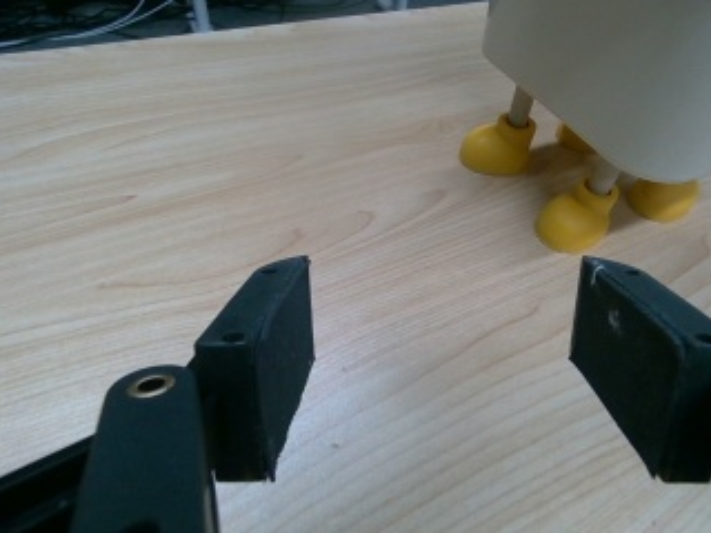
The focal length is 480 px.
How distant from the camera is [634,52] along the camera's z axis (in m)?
0.178

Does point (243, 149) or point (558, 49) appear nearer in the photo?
point (558, 49)

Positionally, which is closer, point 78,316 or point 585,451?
point 585,451

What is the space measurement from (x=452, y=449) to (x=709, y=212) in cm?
24.3

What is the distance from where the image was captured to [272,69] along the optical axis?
1.207 feet

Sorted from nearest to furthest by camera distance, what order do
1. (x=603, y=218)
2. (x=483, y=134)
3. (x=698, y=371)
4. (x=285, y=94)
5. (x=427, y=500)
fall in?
(x=698, y=371), (x=427, y=500), (x=603, y=218), (x=483, y=134), (x=285, y=94)

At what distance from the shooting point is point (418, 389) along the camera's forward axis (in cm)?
20.7

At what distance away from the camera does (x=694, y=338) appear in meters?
0.065

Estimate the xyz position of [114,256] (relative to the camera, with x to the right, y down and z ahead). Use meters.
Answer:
(-0.118, -0.005, 0.247)

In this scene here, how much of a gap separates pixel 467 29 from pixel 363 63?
12.4 cm

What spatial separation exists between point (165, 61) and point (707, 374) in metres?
0.394

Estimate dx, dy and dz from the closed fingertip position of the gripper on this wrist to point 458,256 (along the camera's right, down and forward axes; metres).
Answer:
(0.037, -0.013, 0.147)

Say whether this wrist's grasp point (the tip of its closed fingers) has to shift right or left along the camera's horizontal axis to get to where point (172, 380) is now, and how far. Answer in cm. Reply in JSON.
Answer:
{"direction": "left", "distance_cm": 4.5}

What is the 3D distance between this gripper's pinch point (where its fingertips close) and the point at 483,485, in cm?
10.8

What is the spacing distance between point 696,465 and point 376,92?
0.334 meters

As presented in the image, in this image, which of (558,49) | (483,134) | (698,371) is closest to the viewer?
(698,371)

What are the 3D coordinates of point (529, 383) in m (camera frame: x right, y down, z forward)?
(0.079, 0.053, 0.211)

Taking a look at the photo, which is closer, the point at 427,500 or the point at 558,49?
the point at 427,500

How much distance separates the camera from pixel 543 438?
7.64 inches

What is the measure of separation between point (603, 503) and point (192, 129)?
0.301 m

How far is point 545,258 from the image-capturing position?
0.856ft

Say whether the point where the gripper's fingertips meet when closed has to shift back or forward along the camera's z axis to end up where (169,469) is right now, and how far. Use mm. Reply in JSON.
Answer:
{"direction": "back", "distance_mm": 57}

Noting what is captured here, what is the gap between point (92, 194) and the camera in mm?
274

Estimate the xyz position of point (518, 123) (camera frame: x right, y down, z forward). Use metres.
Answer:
(0.103, -0.090, 0.294)

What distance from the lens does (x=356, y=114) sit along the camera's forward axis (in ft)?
1.113

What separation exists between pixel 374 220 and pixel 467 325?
81mm

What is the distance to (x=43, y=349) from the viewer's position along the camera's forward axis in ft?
0.701
